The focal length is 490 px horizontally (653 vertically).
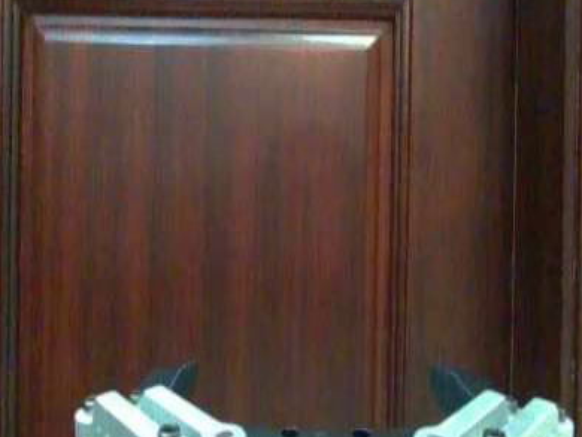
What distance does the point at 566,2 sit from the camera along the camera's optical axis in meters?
0.437

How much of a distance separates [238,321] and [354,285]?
0.428ft

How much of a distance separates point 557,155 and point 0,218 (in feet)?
1.870

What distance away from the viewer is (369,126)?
0.529 m

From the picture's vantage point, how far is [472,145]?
52.9cm

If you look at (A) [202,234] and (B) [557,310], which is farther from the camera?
(A) [202,234]

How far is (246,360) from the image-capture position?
529 mm

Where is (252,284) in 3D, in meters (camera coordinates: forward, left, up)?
(0.529, 0.041, -0.054)

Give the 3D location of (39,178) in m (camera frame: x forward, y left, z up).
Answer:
(0.525, 0.274, 0.033)

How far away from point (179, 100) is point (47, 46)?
0.152m

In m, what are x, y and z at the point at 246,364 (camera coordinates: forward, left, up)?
(0.529, 0.048, -0.120)

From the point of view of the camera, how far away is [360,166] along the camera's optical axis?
52.9 centimetres

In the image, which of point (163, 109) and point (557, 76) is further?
point (163, 109)

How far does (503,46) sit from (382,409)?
12.86 inches

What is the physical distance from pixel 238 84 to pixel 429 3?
220 millimetres

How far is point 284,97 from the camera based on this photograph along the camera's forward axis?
52.9cm

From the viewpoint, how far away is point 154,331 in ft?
1.731

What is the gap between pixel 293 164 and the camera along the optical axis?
20.82 inches

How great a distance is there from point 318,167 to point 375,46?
0.386 feet

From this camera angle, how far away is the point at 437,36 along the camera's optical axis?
0.529 metres
